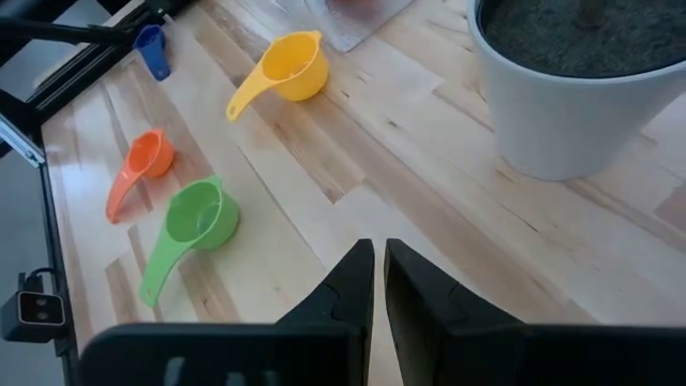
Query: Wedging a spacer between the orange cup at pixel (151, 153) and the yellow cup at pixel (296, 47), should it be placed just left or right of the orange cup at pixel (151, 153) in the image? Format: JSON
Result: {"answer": "right"}
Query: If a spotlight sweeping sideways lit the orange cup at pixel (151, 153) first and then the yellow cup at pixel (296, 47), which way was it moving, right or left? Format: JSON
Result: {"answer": "right"}
